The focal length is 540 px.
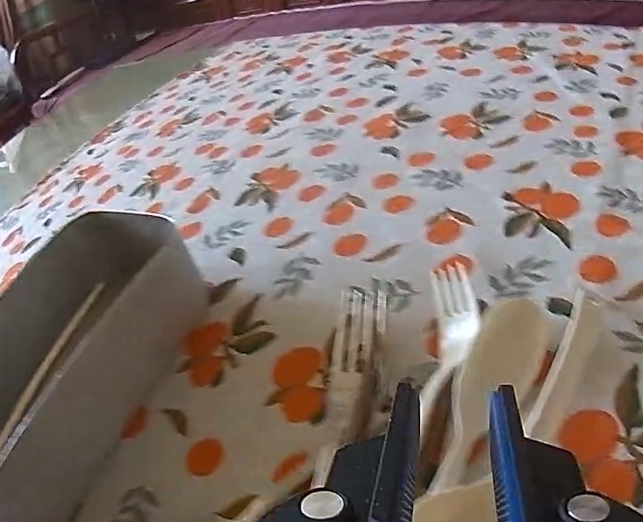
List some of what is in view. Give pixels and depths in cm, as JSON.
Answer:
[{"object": "metal fork", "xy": [357, 354], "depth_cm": 25.5}]

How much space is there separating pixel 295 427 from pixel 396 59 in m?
0.438

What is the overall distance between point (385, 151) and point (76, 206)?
1.039ft

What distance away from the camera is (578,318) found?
0.216m

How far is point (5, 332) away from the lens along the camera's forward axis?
0.308m

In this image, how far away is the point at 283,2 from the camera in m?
1.477

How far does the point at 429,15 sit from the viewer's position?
1.035 meters

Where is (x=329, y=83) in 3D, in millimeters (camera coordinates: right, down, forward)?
(3, -182, 542)

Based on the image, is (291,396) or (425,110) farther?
(425,110)

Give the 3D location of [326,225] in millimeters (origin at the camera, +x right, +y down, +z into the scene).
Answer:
(3, -22, 345)

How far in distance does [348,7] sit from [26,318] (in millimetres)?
1190

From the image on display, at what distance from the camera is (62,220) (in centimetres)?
49.2

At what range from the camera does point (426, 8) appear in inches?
42.75

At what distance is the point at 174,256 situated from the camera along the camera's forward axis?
0.939 feet

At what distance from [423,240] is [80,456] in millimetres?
220

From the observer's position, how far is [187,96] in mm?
659

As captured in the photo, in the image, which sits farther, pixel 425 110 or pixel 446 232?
pixel 425 110

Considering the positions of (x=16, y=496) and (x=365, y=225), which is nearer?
(x=16, y=496)
